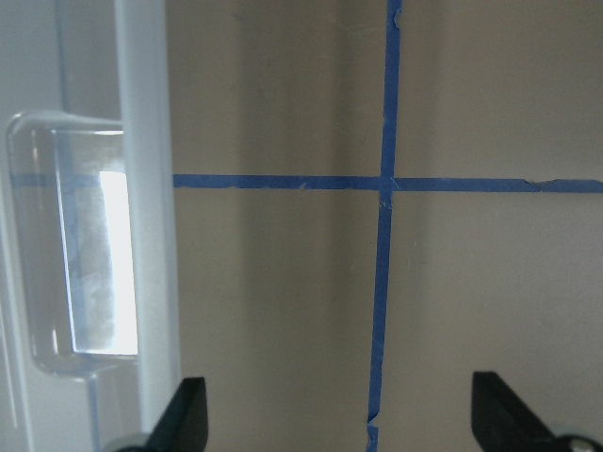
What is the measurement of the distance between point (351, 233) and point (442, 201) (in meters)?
0.07

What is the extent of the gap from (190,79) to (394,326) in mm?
243

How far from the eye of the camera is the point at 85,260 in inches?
13.33

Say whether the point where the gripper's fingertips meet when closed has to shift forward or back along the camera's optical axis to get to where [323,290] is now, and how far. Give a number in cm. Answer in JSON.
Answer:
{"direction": "forward", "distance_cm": 18.5}

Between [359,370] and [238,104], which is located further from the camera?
[359,370]

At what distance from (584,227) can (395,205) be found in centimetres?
14.7

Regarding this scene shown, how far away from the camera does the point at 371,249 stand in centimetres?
33.8

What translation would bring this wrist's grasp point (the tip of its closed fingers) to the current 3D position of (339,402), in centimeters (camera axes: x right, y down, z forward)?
(1.8, 9.0, 20.6)

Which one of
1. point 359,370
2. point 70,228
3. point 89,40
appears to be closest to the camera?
point 89,40

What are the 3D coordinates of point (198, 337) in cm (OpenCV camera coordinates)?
(-8.5, 9.0, 35.3)

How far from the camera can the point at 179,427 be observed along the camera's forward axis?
0.377 ft

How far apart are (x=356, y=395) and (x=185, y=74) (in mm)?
285

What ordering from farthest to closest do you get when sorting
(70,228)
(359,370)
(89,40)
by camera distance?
(359,370) → (70,228) → (89,40)

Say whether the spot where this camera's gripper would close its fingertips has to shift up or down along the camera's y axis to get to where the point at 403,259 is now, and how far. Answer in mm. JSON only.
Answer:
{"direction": "up", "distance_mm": 32}

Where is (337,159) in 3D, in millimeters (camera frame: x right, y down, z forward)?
(25, -49, 323)

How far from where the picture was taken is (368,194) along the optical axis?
0.33 metres

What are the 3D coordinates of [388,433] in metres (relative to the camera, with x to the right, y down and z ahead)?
(0.072, 0.177, 0.372)

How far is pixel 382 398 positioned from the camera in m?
0.36

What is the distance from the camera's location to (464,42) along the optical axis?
306mm

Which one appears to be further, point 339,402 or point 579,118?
point 339,402

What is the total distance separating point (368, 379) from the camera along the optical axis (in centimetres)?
36.1

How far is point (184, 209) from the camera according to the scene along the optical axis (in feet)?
1.08

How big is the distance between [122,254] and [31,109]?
0.12 meters

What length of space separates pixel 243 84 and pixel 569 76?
0.763 ft

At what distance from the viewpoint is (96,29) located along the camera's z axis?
30.4 cm

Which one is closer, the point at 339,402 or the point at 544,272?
the point at 544,272

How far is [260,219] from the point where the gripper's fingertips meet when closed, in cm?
18.9
